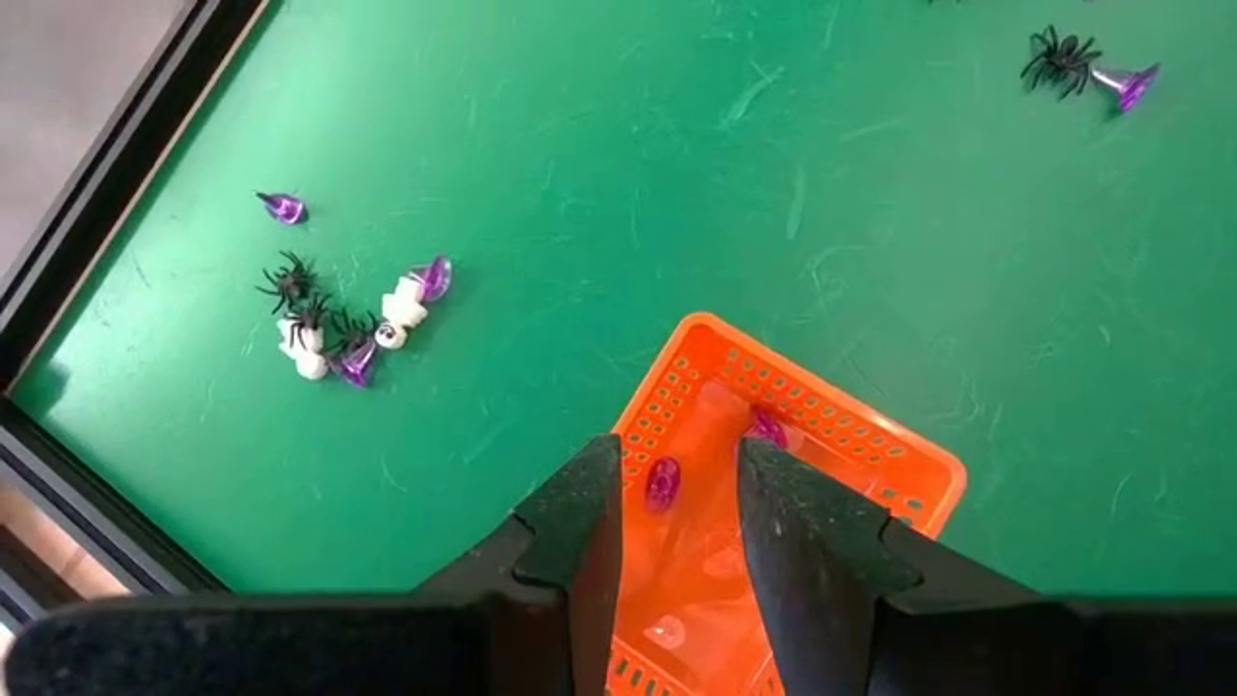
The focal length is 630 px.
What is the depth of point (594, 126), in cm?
31.2
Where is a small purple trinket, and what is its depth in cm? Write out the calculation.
Location: (663, 482)
Opposite edges: (660, 513), (665, 459)
Span in pixels = sqrt((665 - 660)**2 + (513 - 459)**2) = 54 px
Actual span ~ 2.4 cm
Depth = focal length * actual span / span in pixels = 630 * 2.4 / 54 = 28.0 cm
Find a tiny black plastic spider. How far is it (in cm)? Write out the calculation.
Location: (1064, 58)
Opposite edges: (1036, 55), (1089, 71)
Span in pixels = sqrt((1089 - 1036)**2 + (71 - 55)**2) = 55 px
Actual span ~ 2.4 cm
Depth = focal length * actual span / span in pixels = 630 * 2.4 / 55 = 27.5 cm
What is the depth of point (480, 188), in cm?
31.8
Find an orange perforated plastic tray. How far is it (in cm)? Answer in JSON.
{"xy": [689, 648], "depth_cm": 27.1}
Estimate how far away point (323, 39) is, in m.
0.346
